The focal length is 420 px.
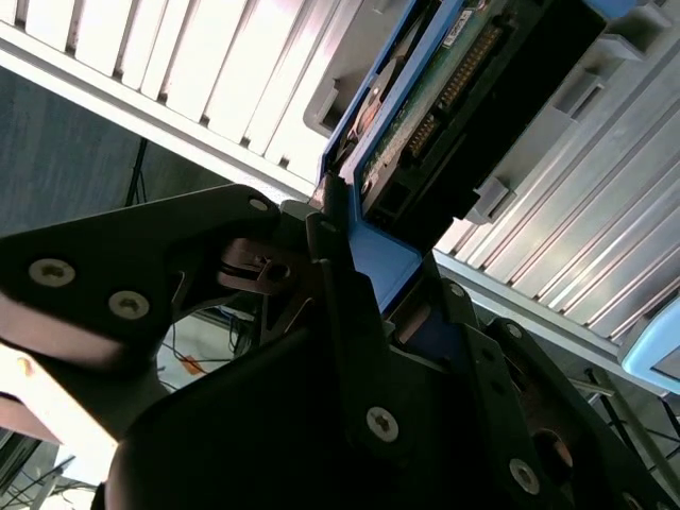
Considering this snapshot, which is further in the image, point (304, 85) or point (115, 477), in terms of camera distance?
point (304, 85)

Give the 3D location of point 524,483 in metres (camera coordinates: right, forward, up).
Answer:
(0.030, 0.068, -0.038)

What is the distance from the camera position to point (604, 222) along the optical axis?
42.3 cm

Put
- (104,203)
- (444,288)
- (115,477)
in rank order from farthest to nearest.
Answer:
1. (104,203)
2. (444,288)
3. (115,477)

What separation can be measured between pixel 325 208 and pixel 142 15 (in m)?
0.309

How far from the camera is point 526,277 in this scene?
1.503 ft

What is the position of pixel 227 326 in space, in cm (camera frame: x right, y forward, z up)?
(-36.2, 137.1, -24.2)

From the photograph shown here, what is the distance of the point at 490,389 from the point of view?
0.276ft

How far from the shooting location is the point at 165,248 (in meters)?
0.082

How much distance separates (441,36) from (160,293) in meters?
0.117

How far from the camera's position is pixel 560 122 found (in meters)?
0.367

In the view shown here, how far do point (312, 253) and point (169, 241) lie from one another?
0.033 metres

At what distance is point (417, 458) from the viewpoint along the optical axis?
69mm

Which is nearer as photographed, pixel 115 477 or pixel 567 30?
pixel 115 477

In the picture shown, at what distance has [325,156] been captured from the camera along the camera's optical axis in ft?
0.762

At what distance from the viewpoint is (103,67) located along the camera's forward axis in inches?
13.97

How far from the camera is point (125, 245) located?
79 millimetres

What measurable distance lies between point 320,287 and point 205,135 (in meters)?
0.337

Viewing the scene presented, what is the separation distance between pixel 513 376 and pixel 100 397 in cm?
9.8

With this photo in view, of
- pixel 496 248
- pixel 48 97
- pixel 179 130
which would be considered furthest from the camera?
pixel 48 97

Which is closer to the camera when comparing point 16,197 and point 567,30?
point 567,30

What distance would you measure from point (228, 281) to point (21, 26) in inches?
15.16

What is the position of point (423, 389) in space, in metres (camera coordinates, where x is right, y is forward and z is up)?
(0.017, 0.084, -0.027)
